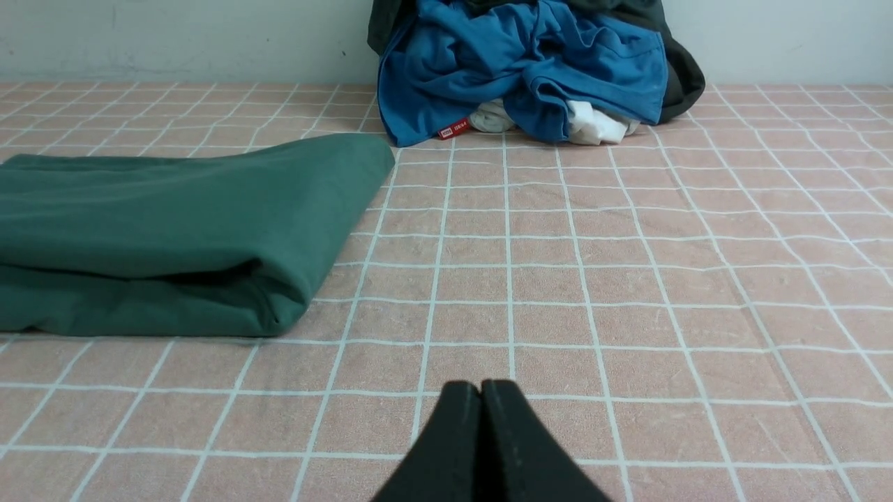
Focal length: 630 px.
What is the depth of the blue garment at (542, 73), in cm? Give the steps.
Actual size ≈ 27.2 cm
Edges: (379, 73), (667, 73)
Apparent size = 667 - 379 = 288 px
Distance from the camera = focal length · actual size / apparent size = 630 · 27.2 / 288 = 59.5 cm
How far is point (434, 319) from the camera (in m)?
0.39
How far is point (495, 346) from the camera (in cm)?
36.7
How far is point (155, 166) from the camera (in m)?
0.55
